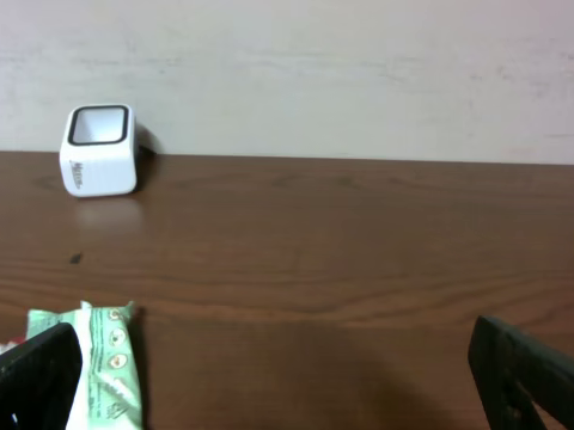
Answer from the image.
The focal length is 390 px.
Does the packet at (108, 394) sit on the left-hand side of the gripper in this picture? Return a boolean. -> True
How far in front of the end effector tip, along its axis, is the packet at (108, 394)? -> 96 millimetres.
